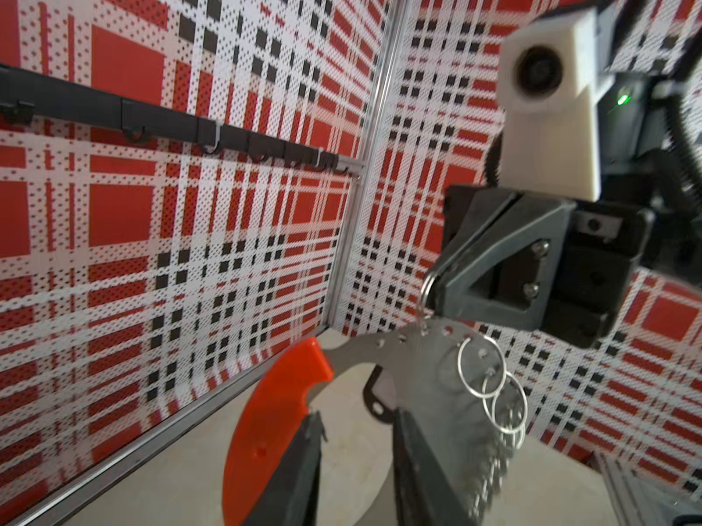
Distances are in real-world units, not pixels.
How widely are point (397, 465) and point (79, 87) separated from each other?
0.360m

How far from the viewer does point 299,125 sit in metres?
0.560

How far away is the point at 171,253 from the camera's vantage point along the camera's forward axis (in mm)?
440

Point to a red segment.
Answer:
[266,423]

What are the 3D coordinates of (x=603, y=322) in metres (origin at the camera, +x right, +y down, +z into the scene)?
(0.125, 0.027, 0.144)

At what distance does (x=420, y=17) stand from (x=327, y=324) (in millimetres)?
807

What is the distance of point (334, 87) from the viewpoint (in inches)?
23.96

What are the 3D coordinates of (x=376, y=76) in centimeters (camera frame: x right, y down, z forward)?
(6.4, -43.5, 73.2)

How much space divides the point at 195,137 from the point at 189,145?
0.167ft

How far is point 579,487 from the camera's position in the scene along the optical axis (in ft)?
1.903

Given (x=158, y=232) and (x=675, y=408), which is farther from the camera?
(x=675, y=408)

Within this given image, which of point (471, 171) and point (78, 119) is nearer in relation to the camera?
point (78, 119)

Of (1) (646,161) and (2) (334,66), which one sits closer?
(1) (646,161)

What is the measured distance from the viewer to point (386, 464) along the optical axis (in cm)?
53.1

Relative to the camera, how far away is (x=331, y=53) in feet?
1.856

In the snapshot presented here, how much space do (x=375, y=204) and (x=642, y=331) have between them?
65.0cm

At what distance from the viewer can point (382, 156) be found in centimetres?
79.7

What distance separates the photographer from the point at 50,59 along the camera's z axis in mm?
261
